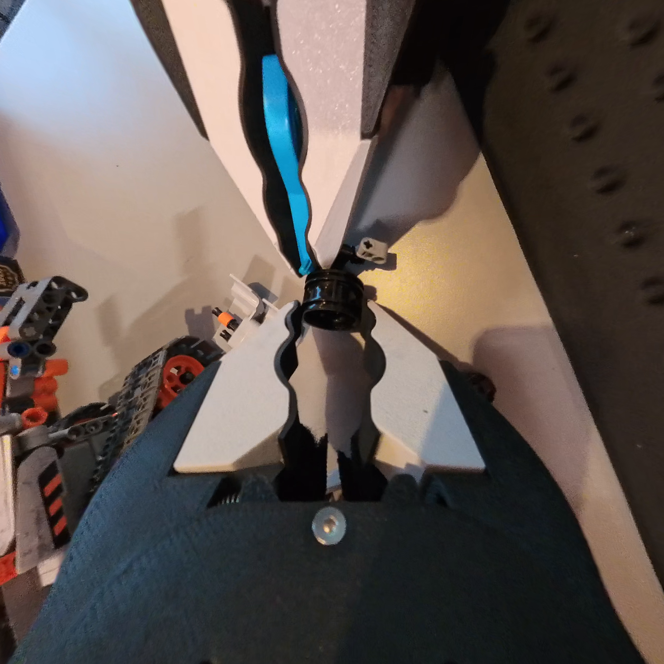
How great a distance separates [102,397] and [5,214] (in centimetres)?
23.2

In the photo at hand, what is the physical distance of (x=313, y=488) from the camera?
0.538ft

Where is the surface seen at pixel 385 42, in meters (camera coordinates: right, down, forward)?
(0.014, -0.074, 0.071)

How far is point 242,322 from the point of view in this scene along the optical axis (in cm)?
17.2

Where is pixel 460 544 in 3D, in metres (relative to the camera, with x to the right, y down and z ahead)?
(0.022, 0.036, 0.047)

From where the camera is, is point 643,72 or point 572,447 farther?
point 572,447

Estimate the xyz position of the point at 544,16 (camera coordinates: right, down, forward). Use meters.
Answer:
(0.081, -0.120, 0.105)

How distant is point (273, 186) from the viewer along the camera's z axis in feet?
0.369

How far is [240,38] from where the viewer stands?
8.2 cm

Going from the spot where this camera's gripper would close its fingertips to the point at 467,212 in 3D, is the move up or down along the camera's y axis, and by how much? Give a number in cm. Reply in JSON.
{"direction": "up", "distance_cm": 4.2}

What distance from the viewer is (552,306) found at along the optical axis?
0.386 ft

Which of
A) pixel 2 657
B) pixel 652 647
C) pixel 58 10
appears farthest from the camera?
pixel 58 10

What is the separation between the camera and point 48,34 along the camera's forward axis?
250mm

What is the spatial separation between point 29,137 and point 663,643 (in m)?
0.554

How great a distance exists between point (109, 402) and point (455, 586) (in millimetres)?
292

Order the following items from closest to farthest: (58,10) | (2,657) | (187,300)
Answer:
(2,657) → (187,300) → (58,10)

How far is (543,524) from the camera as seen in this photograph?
53 mm

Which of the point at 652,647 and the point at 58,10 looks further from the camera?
the point at 58,10

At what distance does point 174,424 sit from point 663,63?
0.629 feet

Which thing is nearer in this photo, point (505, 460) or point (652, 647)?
point (505, 460)

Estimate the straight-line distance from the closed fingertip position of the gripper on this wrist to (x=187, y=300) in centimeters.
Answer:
11.8

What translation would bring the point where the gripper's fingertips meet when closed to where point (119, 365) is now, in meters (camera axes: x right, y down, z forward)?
(-0.180, 0.043, 0.084)

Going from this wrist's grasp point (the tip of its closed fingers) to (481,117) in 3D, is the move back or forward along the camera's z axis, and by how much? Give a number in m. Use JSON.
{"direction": "back", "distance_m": 0.030}

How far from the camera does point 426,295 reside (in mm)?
143

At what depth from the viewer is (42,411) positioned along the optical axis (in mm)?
115

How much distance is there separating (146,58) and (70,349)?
0.820 feet

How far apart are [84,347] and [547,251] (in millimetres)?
344
